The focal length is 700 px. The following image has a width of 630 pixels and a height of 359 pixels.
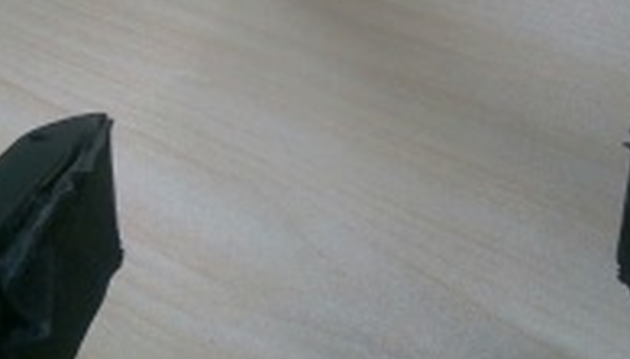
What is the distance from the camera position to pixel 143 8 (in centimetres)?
19.2

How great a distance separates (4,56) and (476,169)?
0.129 m

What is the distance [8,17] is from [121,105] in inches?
2.11

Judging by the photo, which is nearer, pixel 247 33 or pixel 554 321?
pixel 554 321

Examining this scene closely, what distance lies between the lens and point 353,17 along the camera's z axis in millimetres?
182

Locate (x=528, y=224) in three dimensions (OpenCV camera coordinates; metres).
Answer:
(0.044, 0.009, 0.147)

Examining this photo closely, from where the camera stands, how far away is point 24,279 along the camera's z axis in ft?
0.227

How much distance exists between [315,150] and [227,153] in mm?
20

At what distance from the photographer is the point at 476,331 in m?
0.137

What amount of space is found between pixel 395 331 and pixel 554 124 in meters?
0.060

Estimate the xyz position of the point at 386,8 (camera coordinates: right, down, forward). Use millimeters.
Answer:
(19, -45, 183)

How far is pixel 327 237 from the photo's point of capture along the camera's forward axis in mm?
150

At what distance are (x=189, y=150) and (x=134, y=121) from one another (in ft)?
0.058

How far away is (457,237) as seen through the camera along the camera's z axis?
0.147 meters

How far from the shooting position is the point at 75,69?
183 millimetres

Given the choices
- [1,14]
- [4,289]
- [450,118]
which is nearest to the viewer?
[4,289]

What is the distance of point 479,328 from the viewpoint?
0.138 meters

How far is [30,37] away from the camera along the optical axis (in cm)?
19.2

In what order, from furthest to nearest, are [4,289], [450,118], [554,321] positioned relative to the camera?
[450,118]
[554,321]
[4,289]

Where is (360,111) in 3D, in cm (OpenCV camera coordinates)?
(1.1, -1.6, 16.6)

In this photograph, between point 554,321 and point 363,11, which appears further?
point 363,11

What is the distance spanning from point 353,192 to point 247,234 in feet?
0.081
